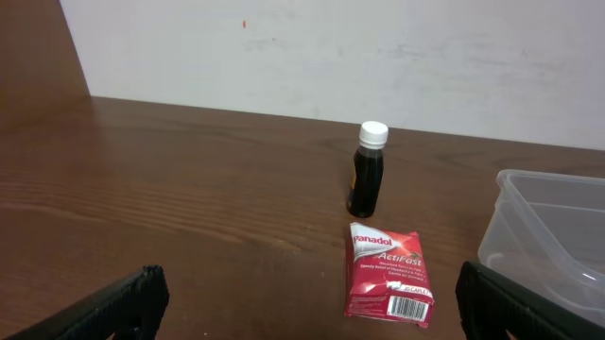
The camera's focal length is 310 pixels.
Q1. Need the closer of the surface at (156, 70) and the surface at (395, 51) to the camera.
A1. surface at (395, 51)

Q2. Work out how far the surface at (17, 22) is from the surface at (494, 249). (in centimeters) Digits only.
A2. 77.7

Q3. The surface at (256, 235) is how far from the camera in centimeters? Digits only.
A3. 33.8

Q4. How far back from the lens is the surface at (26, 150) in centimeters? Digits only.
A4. 46.6

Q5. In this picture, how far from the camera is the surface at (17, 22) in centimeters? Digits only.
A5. 51.2

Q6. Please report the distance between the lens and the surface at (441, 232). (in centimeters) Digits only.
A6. 35.6

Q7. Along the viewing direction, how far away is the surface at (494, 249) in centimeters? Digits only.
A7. 30.3

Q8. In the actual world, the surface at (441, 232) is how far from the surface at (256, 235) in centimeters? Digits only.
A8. 21.4

